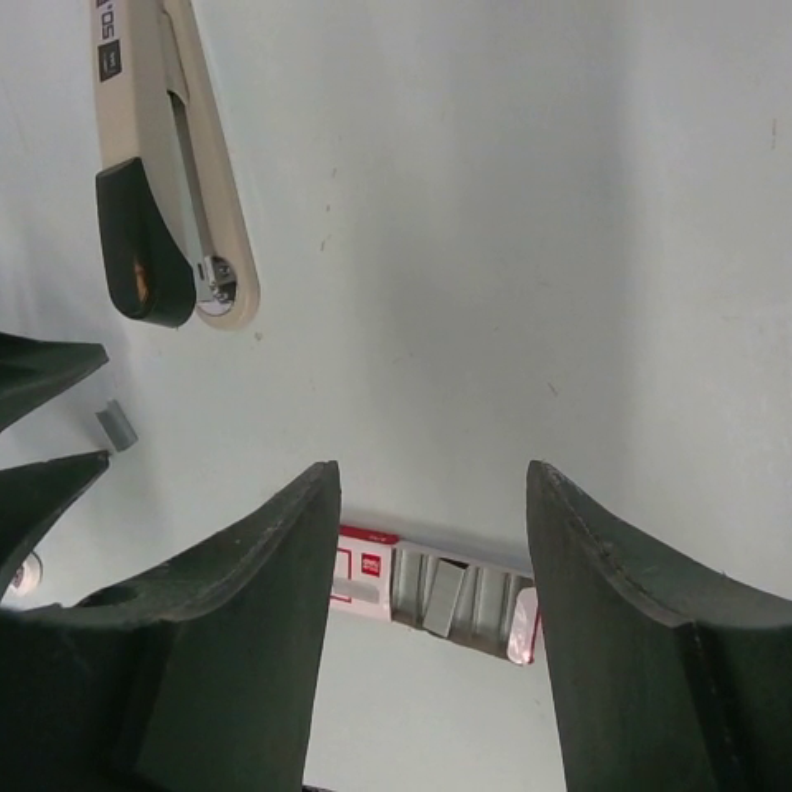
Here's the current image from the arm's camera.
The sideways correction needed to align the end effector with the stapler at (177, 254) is 10.7 cm left.
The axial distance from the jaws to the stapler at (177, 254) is 13.6 cm.
